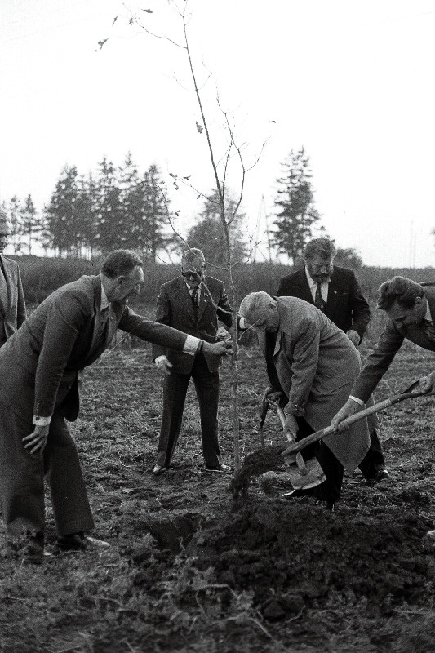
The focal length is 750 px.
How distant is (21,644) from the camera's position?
128 inches

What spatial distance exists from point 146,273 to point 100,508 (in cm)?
2010

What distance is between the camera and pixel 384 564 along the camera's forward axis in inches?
158

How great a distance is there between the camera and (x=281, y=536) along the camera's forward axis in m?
4.18

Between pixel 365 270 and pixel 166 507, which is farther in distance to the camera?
pixel 365 270

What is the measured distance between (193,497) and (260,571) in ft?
6.37

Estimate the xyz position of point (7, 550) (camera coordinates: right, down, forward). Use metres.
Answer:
(-1.20, 1.28, 4.30)

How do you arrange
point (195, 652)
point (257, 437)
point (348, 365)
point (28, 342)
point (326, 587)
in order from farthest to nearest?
point (257, 437)
point (348, 365)
point (28, 342)
point (326, 587)
point (195, 652)

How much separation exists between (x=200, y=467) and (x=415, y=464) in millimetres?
1894

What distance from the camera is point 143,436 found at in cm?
815

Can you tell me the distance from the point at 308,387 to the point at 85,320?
1.61m

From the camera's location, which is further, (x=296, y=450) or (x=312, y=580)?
(x=296, y=450)

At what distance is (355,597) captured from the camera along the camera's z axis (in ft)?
12.1

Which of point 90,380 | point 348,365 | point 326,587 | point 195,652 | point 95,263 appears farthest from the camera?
point 95,263

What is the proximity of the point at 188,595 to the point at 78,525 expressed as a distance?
118 centimetres

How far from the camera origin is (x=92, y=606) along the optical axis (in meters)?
3.66

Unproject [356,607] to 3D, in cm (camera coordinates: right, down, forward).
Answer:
(66, 134, 360)

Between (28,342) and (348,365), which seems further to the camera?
(348,365)

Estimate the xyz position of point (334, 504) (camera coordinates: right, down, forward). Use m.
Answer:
(0.83, 1.26, 5.37)

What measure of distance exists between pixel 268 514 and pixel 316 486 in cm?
96

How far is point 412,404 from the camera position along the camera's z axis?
993 cm

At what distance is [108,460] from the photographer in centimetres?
688

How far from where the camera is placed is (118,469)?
669 cm
